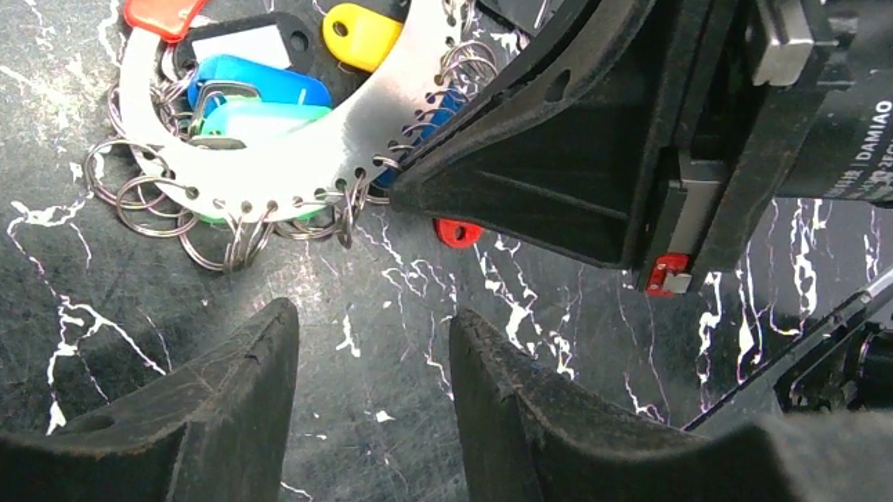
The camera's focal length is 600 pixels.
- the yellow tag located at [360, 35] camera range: 20.3 centimeters
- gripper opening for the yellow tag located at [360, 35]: 2.4 centimeters
